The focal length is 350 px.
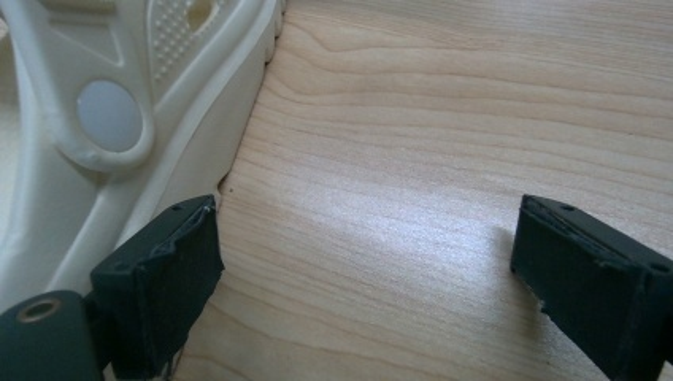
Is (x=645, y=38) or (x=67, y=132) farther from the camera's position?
(x=645, y=38)

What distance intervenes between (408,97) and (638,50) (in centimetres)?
8.4

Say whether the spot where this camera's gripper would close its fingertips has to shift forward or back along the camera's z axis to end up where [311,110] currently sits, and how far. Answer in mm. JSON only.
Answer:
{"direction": "forward", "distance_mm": 26}

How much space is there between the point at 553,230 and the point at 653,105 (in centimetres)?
8.3

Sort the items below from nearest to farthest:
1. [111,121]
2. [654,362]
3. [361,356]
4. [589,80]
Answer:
[654,362], [111,121], [361,356], [589,80]

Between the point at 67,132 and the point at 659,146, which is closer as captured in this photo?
the point at 67,132

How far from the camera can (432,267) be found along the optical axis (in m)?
0.11

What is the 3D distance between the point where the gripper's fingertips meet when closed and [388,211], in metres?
0.01

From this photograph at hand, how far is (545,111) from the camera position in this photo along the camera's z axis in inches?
4.79

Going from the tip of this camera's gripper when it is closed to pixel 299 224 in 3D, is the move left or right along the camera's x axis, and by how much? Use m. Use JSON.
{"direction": "left", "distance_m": 0.022}

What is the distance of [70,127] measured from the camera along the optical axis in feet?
0.23

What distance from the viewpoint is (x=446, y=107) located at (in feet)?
0.42

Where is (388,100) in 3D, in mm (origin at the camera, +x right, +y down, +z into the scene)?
(20, -35, 134)

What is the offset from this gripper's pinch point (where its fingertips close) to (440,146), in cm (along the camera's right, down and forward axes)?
(2.8, -2.2, 1.0)

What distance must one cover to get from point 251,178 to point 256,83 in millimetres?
41

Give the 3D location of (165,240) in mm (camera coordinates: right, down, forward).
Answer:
(-34, 10, 68)

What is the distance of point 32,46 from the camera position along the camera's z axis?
65mm

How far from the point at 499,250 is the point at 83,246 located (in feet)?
0.36

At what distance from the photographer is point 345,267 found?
0.365 feet

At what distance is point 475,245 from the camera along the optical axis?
108mm

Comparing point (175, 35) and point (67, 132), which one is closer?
point (67, 132)

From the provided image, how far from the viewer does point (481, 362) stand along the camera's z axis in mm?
95

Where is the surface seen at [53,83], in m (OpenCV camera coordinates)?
(-0.056, -0.021, 0.068)

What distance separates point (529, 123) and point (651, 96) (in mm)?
41

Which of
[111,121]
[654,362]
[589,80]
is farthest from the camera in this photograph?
[589,80]

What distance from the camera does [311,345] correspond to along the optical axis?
10.4 cm

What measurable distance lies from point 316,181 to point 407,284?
0.05m
